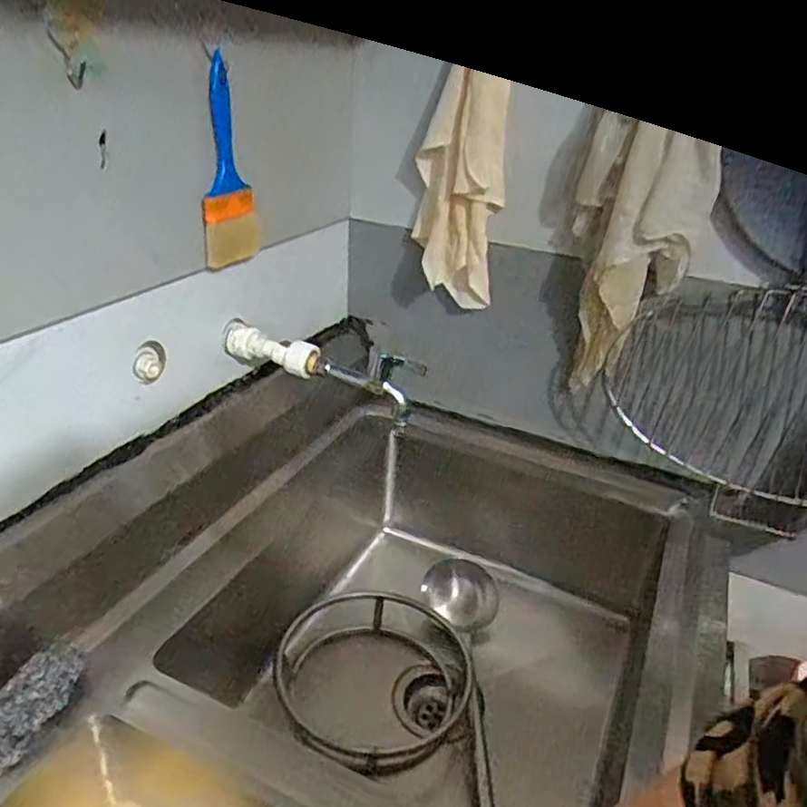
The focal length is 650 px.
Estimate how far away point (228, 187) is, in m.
0.66
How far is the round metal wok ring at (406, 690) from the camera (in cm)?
82.4
